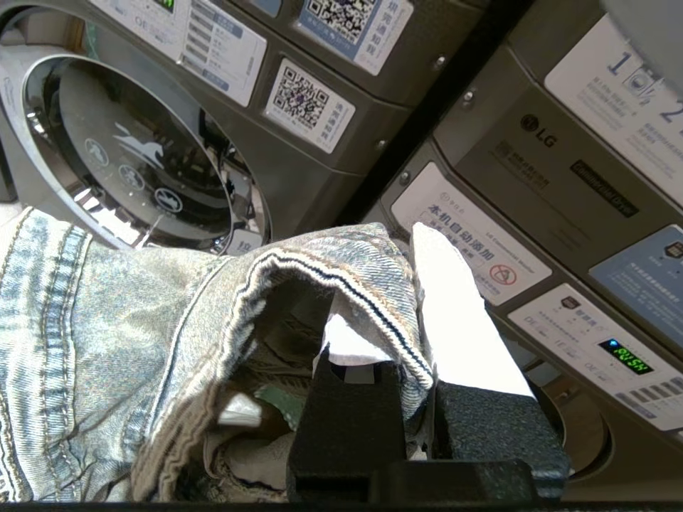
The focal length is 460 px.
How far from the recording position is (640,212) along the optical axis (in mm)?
425

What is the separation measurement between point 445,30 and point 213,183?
460 mm

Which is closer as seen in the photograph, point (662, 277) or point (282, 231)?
point (662, 277)

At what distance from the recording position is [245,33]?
0.516 metres

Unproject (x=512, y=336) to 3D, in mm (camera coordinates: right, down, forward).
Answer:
(234, 109, 629)

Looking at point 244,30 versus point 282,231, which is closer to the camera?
point 244,30

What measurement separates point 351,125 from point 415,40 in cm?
13.2

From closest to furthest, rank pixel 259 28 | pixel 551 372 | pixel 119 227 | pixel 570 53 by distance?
pixel 570 53, pixel 259 28, pixel 551 372, pixel 119 227

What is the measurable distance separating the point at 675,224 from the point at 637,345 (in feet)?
0.608

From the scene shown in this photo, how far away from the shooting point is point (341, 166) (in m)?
0.615

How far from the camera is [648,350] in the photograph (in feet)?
1.746

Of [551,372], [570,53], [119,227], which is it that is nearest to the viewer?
[570,53]

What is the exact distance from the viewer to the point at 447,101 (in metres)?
0.515

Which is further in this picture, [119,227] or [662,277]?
[119,227]

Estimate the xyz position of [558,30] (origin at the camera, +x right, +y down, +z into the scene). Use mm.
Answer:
(177, -184, 374)

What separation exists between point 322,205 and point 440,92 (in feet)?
0.829

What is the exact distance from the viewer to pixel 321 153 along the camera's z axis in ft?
2.000

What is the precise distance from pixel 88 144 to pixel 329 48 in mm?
554

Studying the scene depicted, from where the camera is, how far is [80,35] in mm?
645

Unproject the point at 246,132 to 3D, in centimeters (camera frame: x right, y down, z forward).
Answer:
(-12.6, -16.5, 63.3)

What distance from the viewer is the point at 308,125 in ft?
1.911

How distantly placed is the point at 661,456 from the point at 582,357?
0.260 meters

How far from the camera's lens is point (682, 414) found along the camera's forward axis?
1.912 ft
